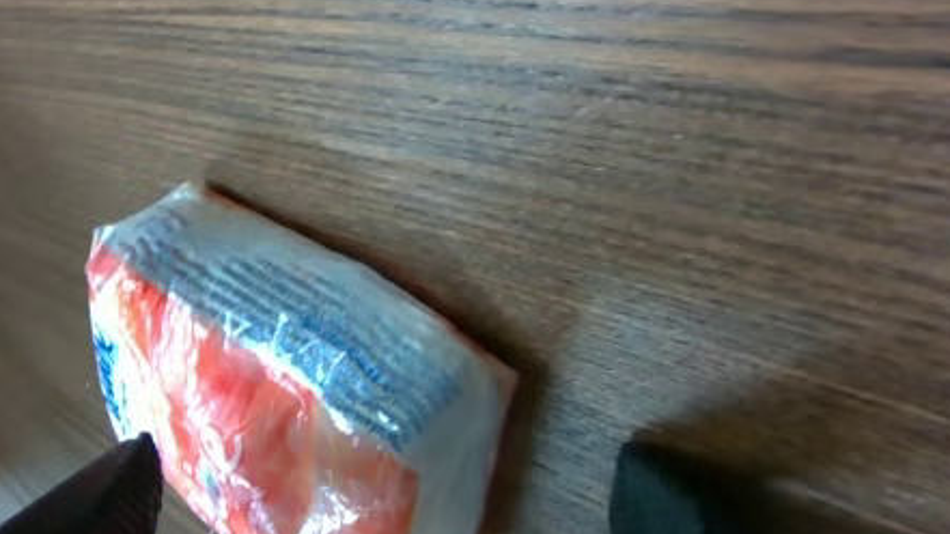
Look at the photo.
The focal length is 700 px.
Robot, how far are your fingertips from the orange-and-white plastic Kleenex tissue pack?
Around 1.4 cm
